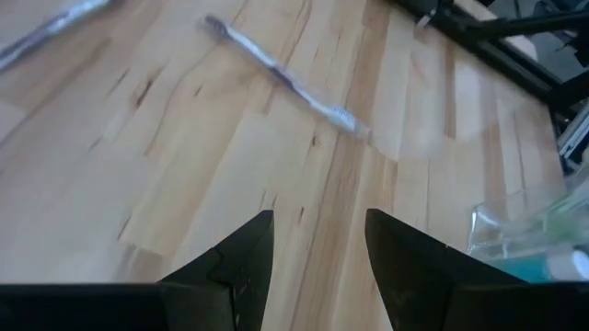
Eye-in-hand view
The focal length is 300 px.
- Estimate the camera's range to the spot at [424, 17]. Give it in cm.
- Around 46.1 cm.
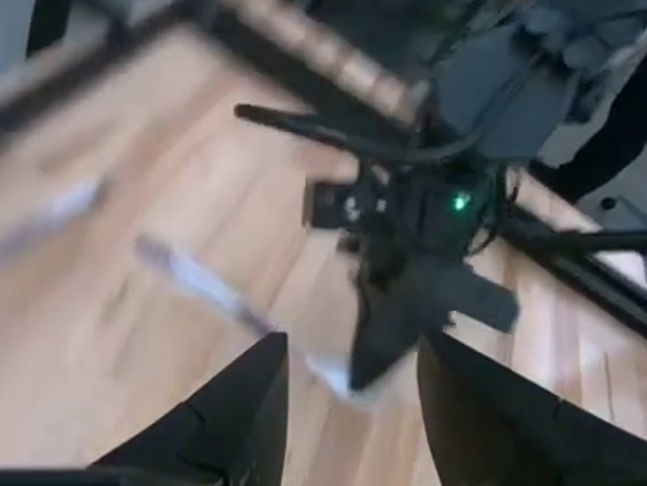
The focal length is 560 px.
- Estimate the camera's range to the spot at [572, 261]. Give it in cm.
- Around 70.5 cm.
